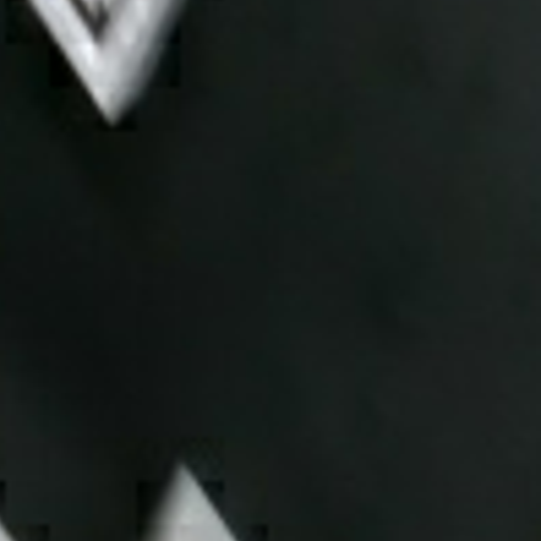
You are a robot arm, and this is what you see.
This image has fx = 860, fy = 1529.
> Depth estimate for pixel (363, 117), please. In cm, please. No need to be exact. Write numbers in words.
twenty-two centimetres
> Depth estimate for pixel (527, 243), please. In cm, please. No need to be exact. Write numbers in words.
twenty-two centimetres
> Depth estimate for pixel (2, 472), please. In cm, please. No need to be exact. Write numbers in words.
twenty-four centimetres
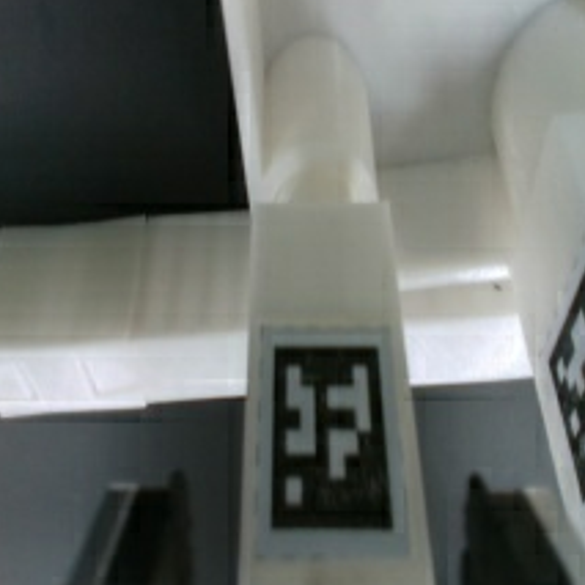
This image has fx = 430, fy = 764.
> Depth estimate for pixel (160, 287), please. In cm, please. No need to be exact. Write numbers in words.
fourteen centimetres
> Depth estimate for pixel (460, 333), please. In cm, please. No need to be exact. Write numbers in words.
fourteen centimetres
> Depth estimate for pixel (495, 319), please. In cm, please. No need to be exact. Write numbers in words.
thirteen centimetres
